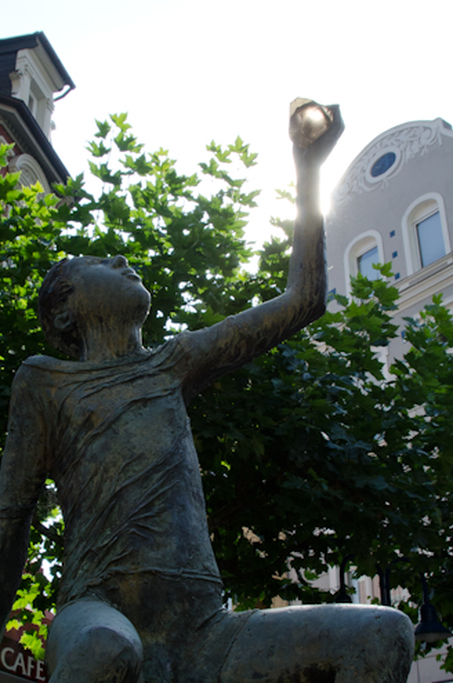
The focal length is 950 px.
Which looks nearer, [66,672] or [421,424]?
[66,672]

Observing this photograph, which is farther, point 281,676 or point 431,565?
point 431,565

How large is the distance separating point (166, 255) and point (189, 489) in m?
5.67

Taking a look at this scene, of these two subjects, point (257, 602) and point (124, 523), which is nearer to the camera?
point (124, 523)

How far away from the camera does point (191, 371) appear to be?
2646 millimetres

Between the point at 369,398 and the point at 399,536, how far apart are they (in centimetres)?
117

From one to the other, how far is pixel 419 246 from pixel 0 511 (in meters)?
22.6

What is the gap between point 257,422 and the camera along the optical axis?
746 cm

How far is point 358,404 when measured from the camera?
792 centimetres

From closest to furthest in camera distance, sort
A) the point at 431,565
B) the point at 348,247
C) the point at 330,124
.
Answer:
1. the point at 330,124
2. the point at 431,565
3. the point at 348,247

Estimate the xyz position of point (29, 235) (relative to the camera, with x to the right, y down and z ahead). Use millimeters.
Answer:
(-1738, -932, 8384)

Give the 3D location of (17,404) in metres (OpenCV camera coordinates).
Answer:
(-0.58, 0.18, 2.58)

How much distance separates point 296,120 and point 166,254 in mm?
5346

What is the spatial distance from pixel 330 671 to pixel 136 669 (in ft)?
1.39

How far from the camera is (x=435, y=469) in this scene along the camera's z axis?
26.2 ft

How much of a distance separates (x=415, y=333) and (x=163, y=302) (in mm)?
2476

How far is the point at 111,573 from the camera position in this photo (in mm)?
2218

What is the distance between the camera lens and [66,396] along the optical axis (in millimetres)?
2552

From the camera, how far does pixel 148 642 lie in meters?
2.17

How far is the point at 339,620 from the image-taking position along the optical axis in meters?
2.02

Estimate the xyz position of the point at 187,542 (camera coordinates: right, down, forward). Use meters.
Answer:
(-0.10, 0.50, 2.31)

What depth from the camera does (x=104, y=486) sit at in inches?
93.0

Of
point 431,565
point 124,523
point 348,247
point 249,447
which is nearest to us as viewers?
point 124,523
